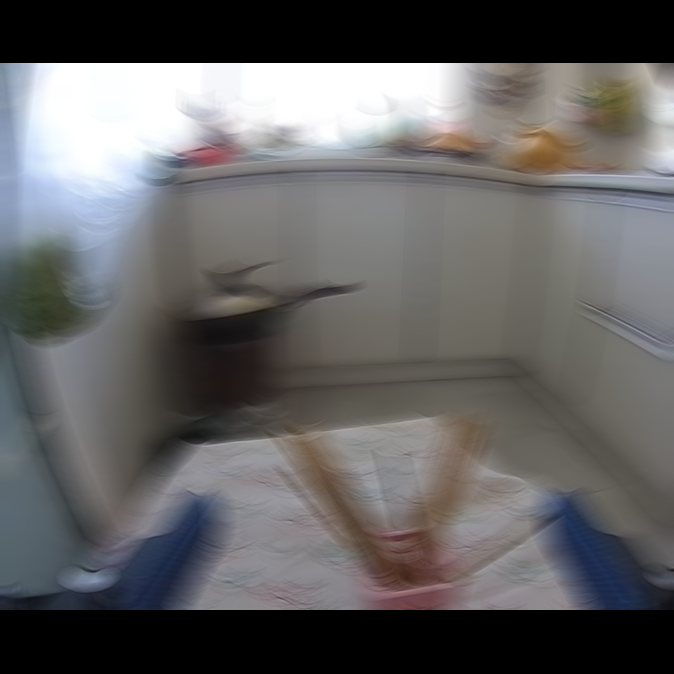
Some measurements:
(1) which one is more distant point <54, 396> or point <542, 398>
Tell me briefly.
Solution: Farther: point <542, 398>
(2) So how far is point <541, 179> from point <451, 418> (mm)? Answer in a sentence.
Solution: They're about 860mm apart.
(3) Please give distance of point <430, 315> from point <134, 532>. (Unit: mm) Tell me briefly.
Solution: 1151mm
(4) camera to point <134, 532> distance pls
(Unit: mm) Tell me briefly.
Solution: Looks like 455mm.
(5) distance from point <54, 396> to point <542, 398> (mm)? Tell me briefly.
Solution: Approximately 1401mm.
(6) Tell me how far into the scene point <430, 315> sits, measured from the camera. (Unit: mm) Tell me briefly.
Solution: About 1381mm from the camera.
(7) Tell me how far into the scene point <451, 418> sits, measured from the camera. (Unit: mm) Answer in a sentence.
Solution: It's about 1218mm away.
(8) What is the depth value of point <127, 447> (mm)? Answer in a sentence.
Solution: Its depth is about 829mm.
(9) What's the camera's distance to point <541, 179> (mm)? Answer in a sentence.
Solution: The depth is 1177mm.
